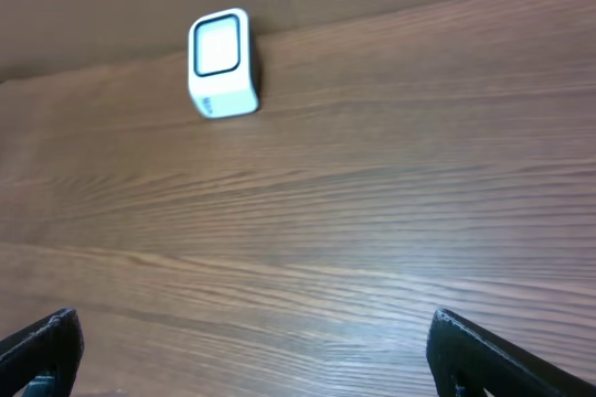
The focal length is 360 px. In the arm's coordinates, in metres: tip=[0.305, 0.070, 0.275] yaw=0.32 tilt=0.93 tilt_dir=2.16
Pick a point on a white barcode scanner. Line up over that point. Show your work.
White barcode scanner: at (223, 58)
Going straight down, the gripper lands at: (354, 360)
Gap right in the image: about -0.124 m
Gap up in the image: about 0.368 m
Image right, in the arm's axes = (cos(yaw), sin(yaw)) = (cos(0.32), sin(0.32)) = (0.949, 0.315)
Image up, in the arm's axes = (-sin(yaw), cos(yaw)) = (-0.315, 0.949)
Move = gap right * image right + gap up * image up = -0.124 * (0.949, 0.315) + 0.368 * (-0.315, 0.949) = (-0.234, 0.310) m
Goal = tip + move = (0.305, 0.070) + (-0.234, 0.310) = (0.071, 0.380) m
Length of the move = sqrt((-0.234)^2 + 0.310^2) = 0.388 m
Already lined up (within 0.02 m)? 0.388 >= 0.02, so no
